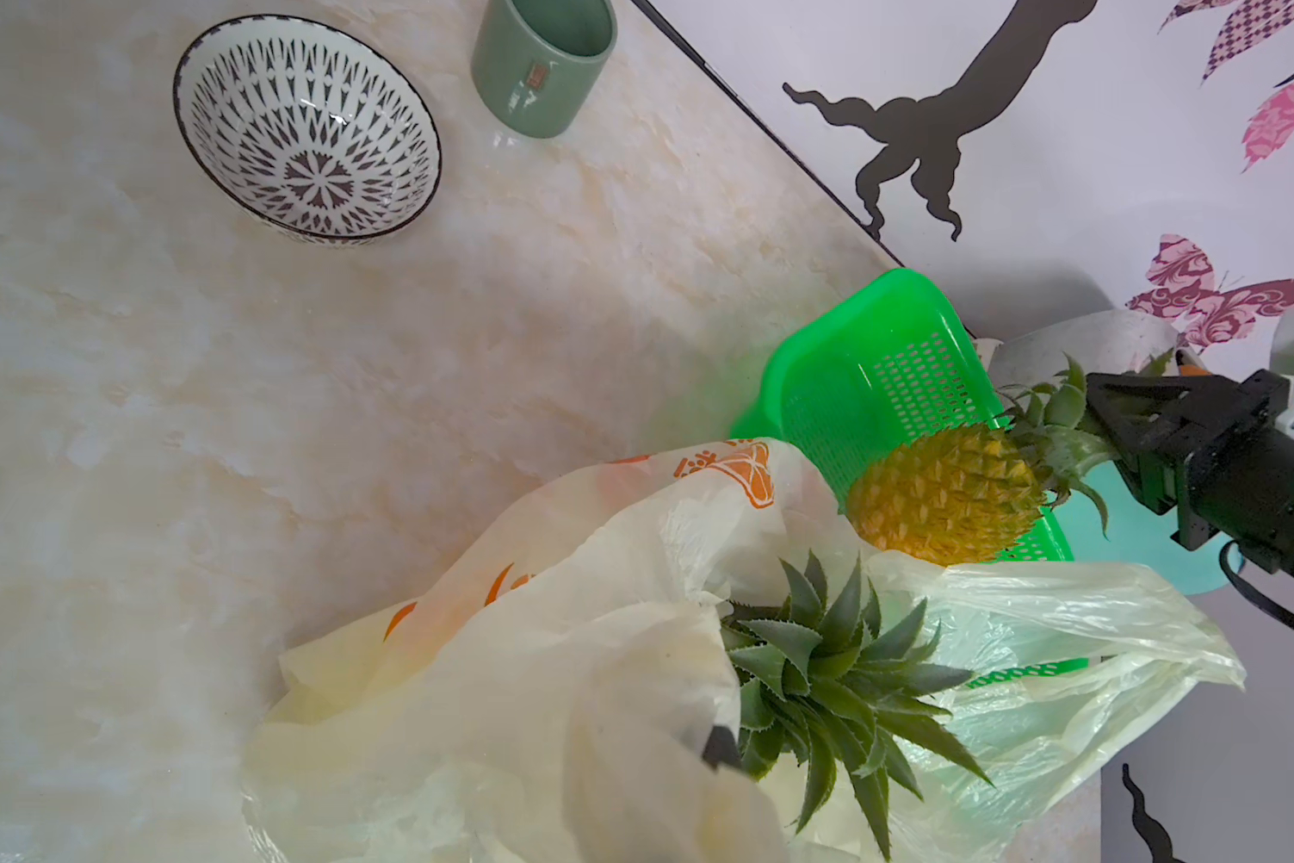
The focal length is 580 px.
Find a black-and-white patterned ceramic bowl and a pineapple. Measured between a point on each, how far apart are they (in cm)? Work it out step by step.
Black-and-white patterned ceramic bowl: pixel (304, 121), depth ≈ 32.4 cm
Pineapple: pixel (952, 497), depth ≈ 38.5 cm
Offset in the image plane ≈ 44.1 cm
Depth offset = 38.5 − 32.4 = 6.1 cm
Straight-line distance = √(offset in the image plane² + depth offset²) = √(44.1² + 6.1²) = 44.5 cm
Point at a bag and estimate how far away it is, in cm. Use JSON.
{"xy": [568, 777], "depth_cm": 8.6}
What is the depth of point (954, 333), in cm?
51.7
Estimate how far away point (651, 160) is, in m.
0.488
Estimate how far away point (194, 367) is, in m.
0.292
